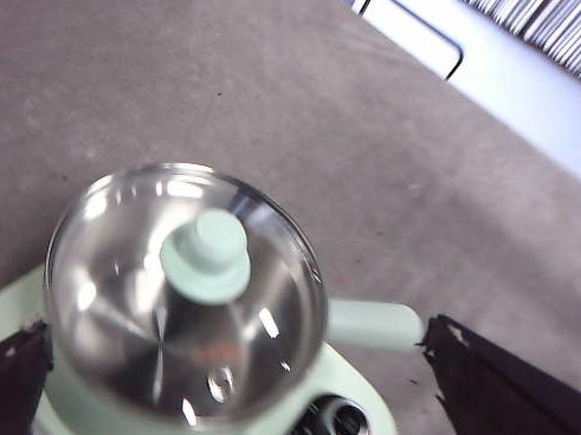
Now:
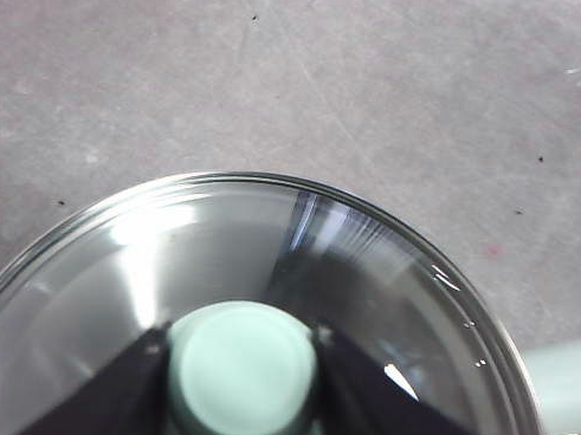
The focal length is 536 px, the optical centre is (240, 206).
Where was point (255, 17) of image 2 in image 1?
[219, 93]
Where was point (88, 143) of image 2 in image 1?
[89, 143]
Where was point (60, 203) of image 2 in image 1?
[64, 178]
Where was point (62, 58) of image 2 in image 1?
[79, 81]
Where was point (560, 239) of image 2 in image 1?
[379, 282]
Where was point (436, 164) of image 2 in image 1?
[316, 220]
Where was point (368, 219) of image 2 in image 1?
[275, 208]
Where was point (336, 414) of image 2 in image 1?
on the gripper
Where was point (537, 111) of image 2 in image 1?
[385, 205]
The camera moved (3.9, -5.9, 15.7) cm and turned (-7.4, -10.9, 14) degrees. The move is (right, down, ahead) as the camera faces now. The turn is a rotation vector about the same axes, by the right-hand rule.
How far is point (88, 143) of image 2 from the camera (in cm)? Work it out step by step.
In image 1: (89, 143)
Lens distortion: small
With the camera's turn undone = (89, 143) rotated by (7.4, 10.9, -14) degrees = (173, 101)
Shift in x = 173 − 88 = 85 px
Pixels from centre = 173 − 240 = -67 px
Depth = (focal length × move right − pixels from centre × move ahead) ÷ shift = (536 × 3.9 − (-67) × 15.7) ÷ 85 = (2090.4 − (-1051.9)) ÷ 85 = 3142.3 ÷ 85 = 37.0 cm
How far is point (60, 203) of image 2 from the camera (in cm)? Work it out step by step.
In image 1: (64, 178)
Lens distortion: small
With the camera's turn undone = (64, 178) rotated by (7.4, 10.9, -14) degrees = (160, 141)
Shift in x = 160 − 60 = 100 px
Pixels from centre = 160 − 240 = -80 px
Depth = (focal length × move right − pixels from centre × move ahead) ÷ shift = (536 × 3.9 − (-80) × 15.7) ÷ 100 = (2090.4 − (-1256)) ÷ 100 = 3346.4 ÷ 100 = 33.5 cm
